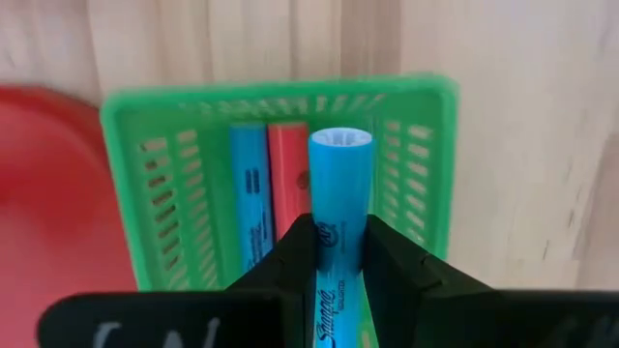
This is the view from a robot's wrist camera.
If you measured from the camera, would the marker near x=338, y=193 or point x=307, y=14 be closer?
The marker near x=338, y=193
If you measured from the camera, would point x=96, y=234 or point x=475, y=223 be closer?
Point x=96, y=234
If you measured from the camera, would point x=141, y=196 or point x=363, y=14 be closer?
Point x=141, y=196
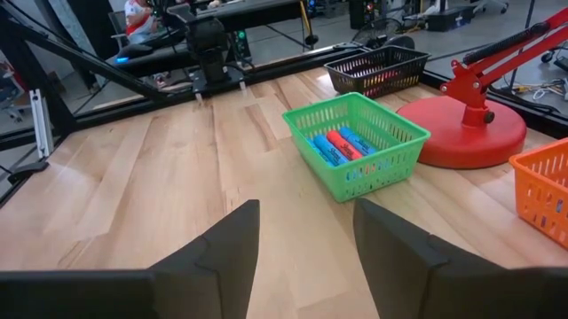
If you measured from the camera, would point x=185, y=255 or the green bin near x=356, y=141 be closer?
Point x=185, y=255
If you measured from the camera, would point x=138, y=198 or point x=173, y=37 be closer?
Point x=138, y=198
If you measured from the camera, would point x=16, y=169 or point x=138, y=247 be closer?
Point x=138, y=247
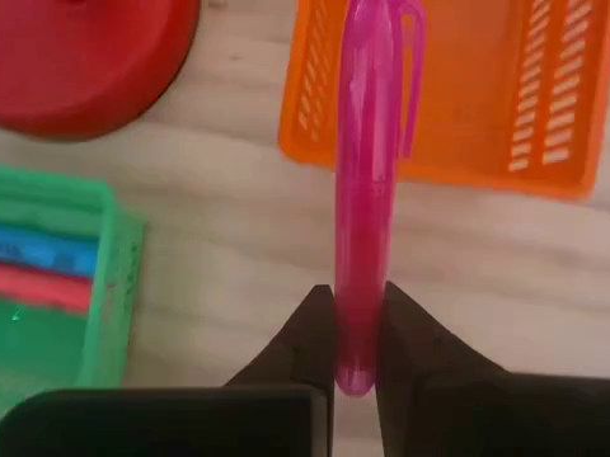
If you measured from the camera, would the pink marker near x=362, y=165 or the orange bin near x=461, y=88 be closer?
The pink marker
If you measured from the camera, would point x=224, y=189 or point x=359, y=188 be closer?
Point x=359, y=188
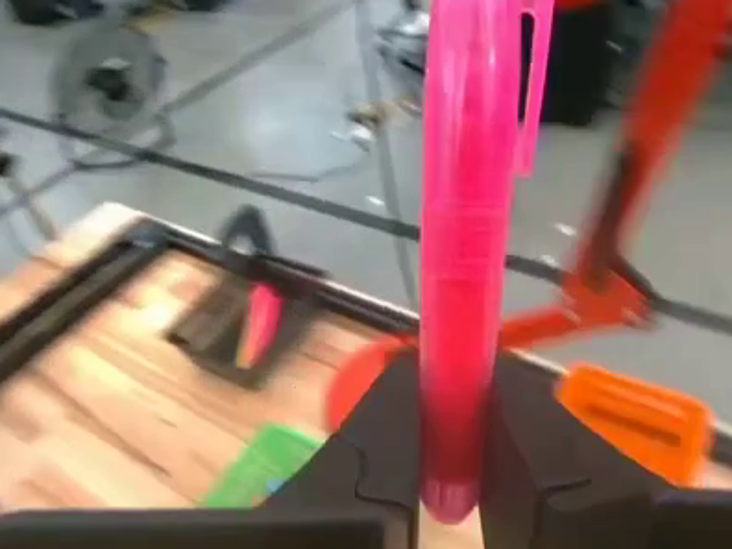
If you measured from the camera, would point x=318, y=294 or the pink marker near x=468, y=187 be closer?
The pink marker near x=468, y=187
